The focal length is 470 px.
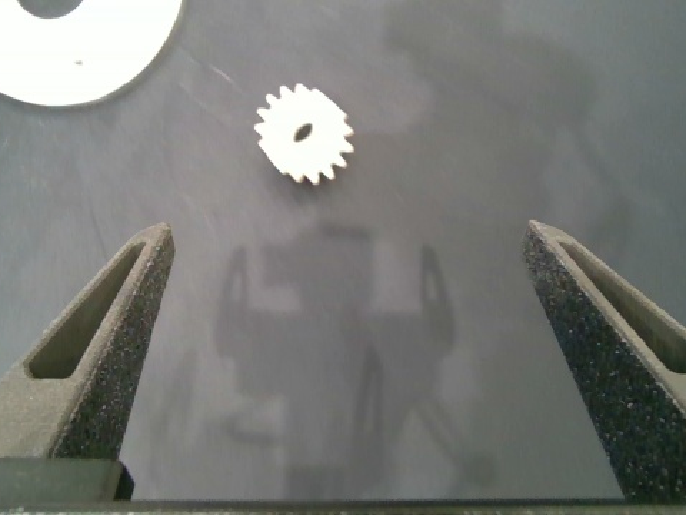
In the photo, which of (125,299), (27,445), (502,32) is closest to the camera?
(27,445)

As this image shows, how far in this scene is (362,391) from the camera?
25.8cm

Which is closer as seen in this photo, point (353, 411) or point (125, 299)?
point (125, 299)

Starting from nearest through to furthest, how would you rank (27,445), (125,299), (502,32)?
(27,445) → (125,299) → (502,32)

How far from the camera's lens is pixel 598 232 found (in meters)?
0.256

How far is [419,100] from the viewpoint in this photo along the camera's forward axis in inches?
9.72

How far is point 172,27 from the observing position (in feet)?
0.782

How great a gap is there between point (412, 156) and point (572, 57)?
0.313 ft

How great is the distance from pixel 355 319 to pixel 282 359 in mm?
46

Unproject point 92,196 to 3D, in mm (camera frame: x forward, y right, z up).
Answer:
(245, -138, 34)

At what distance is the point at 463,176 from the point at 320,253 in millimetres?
86

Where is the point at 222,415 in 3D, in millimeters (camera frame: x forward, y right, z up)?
(256, -68, -89)

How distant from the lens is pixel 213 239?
0.249 metres

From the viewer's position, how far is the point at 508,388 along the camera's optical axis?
0.854 ft

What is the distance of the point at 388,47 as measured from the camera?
24.4cm

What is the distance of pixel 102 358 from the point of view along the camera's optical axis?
0.079 metres

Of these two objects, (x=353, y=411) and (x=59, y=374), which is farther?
(x=353, y=411)

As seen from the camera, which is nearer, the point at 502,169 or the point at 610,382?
the point at 610,382

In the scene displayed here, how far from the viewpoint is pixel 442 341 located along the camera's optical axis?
257mm

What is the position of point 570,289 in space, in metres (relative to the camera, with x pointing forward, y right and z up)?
(0.106, 0.050, -0.007)

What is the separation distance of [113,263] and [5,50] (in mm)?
207

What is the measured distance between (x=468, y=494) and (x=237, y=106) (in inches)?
9.75

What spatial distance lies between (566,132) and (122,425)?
24.8 centimetres
